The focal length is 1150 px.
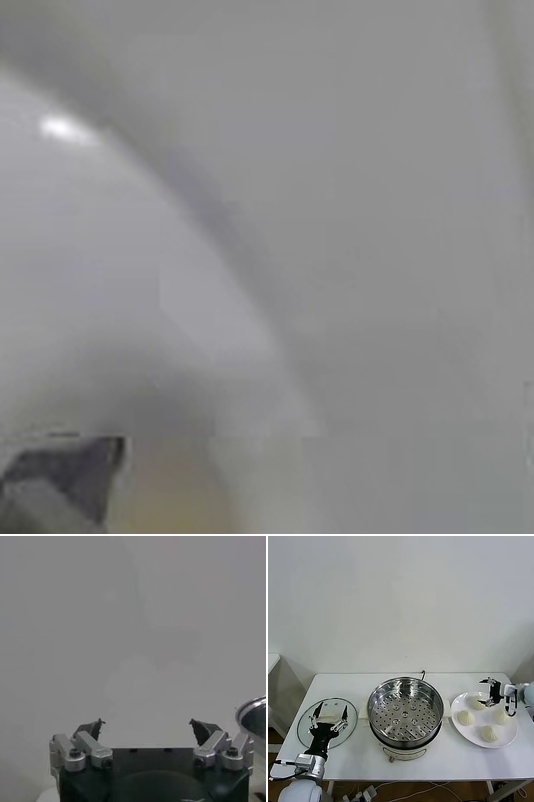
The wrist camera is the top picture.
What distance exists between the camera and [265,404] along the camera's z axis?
0.350 m

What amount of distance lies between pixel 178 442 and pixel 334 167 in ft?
0.414

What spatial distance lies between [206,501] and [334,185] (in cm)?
12.9

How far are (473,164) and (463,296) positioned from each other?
0.058 meters

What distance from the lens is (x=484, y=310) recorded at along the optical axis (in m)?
0.442

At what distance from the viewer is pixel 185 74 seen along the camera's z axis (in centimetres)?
38.8

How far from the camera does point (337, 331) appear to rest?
1.298 ft

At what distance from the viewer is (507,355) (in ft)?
1.457

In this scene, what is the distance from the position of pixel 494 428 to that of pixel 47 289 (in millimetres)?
189

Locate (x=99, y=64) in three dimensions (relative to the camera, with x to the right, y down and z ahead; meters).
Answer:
(-0.054, -0.066, 0.368)

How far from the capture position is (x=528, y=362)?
1.481 ft

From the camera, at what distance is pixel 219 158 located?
38.5 cm

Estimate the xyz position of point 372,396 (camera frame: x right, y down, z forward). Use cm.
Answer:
(3.7, 4.5, 39.8)

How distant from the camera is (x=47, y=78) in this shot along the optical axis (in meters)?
0.356

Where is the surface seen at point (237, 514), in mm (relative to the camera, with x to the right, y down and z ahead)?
(-8, 73, 342)

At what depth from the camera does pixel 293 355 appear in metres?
0.381
